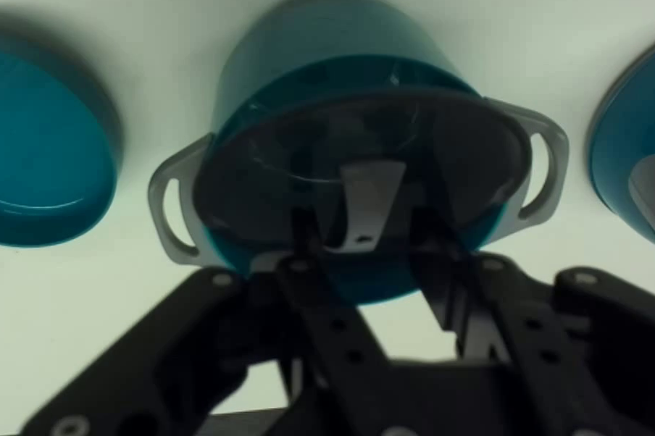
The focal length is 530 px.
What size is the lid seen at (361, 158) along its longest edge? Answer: around 109mm
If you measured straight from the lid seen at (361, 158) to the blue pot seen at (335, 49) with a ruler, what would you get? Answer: around 36mm
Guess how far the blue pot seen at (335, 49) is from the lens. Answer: around 169mm
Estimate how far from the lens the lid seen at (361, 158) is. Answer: around 165mm
